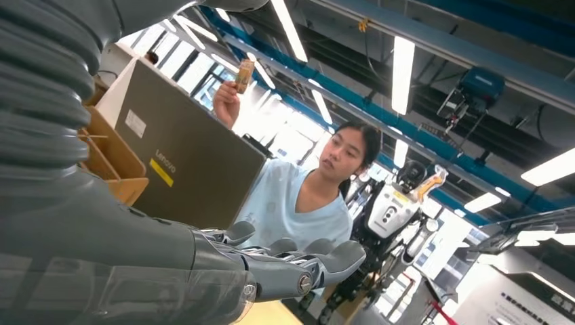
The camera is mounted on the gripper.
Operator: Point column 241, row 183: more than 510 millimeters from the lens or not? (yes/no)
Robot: no
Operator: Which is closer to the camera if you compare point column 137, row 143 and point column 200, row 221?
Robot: point column 200, row 221
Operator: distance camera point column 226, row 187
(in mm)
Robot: around 418 millimeters
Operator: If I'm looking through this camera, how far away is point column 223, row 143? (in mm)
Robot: around 418 millimeters
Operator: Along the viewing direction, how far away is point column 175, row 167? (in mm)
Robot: around 473 millimeters
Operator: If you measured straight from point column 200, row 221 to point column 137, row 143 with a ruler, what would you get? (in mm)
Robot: around 203 millimeters
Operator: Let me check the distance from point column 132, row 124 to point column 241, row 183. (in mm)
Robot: around 276 millimeters
